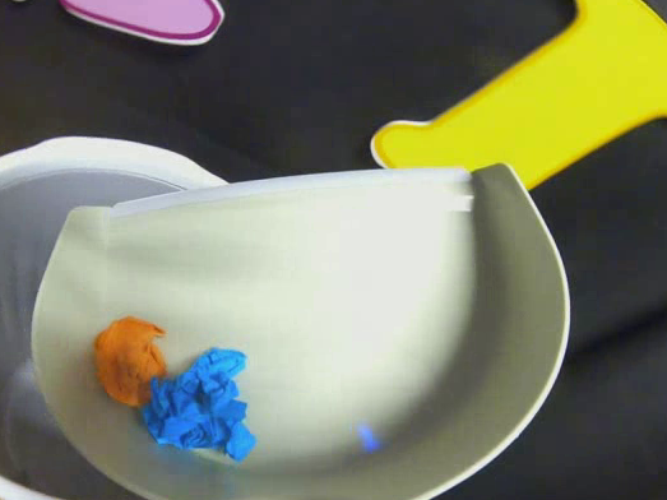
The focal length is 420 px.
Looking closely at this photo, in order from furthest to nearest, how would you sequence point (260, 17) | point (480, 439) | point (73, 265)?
point (260, 17) > point (73, 265) > point (480, 439)

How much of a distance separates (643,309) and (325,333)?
53.0 centimetres

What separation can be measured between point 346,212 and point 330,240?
0.02 m

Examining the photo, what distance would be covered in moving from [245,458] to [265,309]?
0.07 meters

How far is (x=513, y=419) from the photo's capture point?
110mm

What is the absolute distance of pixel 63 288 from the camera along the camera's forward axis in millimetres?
151

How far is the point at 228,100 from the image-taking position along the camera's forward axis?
348mm

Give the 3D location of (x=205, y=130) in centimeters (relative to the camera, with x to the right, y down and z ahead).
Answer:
(-12.1, -13.7, 37.4)

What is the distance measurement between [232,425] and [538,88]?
36.5 centimetres

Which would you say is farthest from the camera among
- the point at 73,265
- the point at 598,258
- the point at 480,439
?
the point at 598,258

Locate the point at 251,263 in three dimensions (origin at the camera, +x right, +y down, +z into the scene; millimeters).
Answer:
(-35, 6, 171)

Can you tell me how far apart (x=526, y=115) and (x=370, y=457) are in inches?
13.33

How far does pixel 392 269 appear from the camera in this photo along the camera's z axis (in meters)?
0.17

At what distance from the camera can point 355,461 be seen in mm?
126

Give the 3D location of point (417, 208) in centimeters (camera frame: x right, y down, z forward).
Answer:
(3.7, -2.1, 17.6)

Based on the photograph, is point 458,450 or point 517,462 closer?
point 458,450

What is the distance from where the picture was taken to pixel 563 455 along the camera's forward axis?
18.83 inches

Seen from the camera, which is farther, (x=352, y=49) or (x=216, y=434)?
(x=352, y=49)

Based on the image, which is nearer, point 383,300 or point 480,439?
point 480,439

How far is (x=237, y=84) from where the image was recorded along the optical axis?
0.34 m

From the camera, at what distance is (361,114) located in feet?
1.15

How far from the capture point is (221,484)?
0.360 feet

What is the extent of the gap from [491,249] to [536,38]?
0.26 metres
